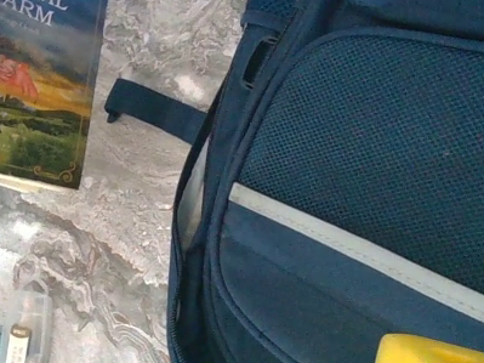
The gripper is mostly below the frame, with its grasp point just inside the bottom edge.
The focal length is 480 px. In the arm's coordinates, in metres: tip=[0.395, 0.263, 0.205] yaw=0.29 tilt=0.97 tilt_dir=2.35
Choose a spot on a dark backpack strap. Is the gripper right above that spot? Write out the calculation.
Dark backpack strap: at (148, 114)
Spot straight below the gripper: (353, 357)
Error right in the image ≈ -0.135 m
Error up in the image ≈ 0.169 m
Image right, in the arm's axes = (cos(yaw), sin(yaw)) = (cos(0.29), sin(0.29)) = (0.958, 0.286)
Image up, in the arm's axes = (-sin(yaw), cos(yaw)) = (-0.286, 0.958)
Move = error right × image right + error up × image up = -0.135 × (0.958, 0.286) + 0.169 × (-0.286, 0.958) = (-0.178, 0.123) m
New position = tip + move = (0.395, 0.263) + (-0.178, 0.123) = (0.217, 0.386) m
Distance to move = √((-0.178)² + 0.123²) = 0.216 m
Lined up (within 0.02 m)? 0.216 ≥ 0.02, so no
